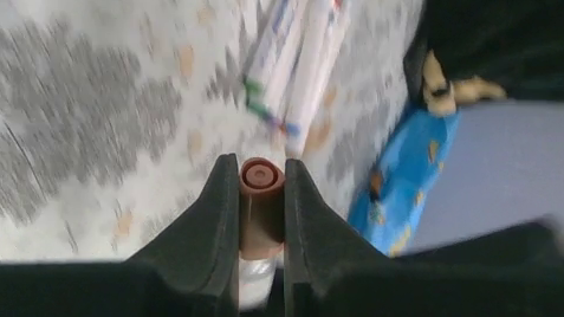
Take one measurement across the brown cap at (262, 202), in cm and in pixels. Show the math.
Actual size ≈ 2.4 cm
Edge pixels: (262, 159), (262, 258)
Apparent size = 258 - 159 = 99 px
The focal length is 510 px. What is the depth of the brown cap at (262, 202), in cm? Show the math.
Depth = focal length · actual size / apparent size = 510 · 2.4 / 99 = 12.4 cm
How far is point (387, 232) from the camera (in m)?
0.65
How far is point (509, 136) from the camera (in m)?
0.76
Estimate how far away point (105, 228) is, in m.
0.27
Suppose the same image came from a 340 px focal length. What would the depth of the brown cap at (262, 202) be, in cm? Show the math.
Depth = focal length · actual size / apparent size = 340 · 2.4 / 99 = 8.2 cm
